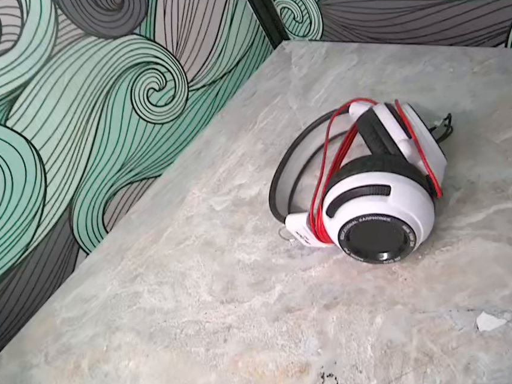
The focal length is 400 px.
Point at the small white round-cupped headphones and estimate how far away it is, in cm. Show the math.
Pixel: (376, 195)
Endpoints: (341, 248), (377, 102)
Size in the image = √((377 − 341)² + (248 − 102)²) = 150 px
True size ≈ 13.4 cm
Depth = focal length × true size ÷ size in the image = 400 × 13.4 ÷ 150 = 35.7 cm
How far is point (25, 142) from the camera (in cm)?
61.9
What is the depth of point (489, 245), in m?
0.358
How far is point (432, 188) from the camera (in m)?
0.348
